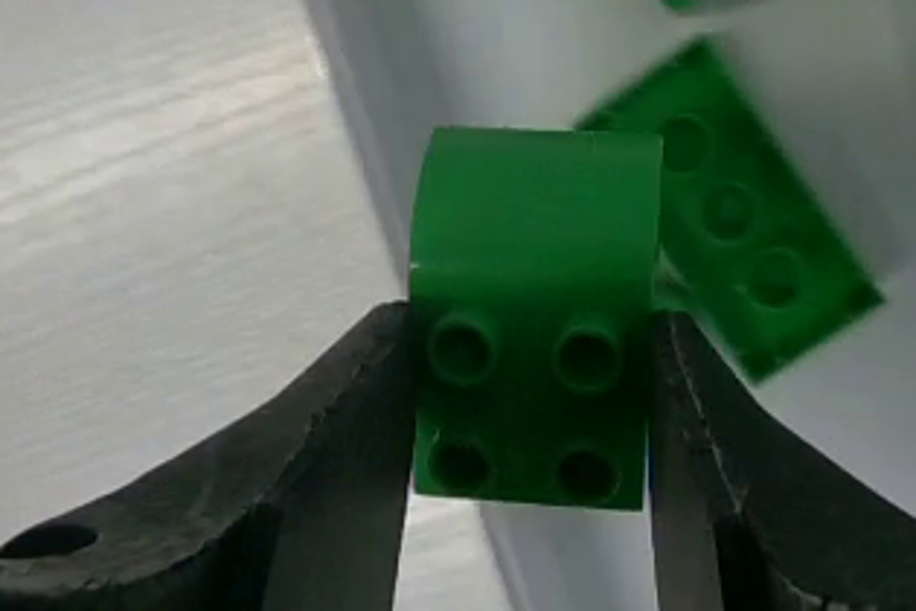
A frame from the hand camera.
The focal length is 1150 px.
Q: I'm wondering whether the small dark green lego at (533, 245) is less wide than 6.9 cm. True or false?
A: True
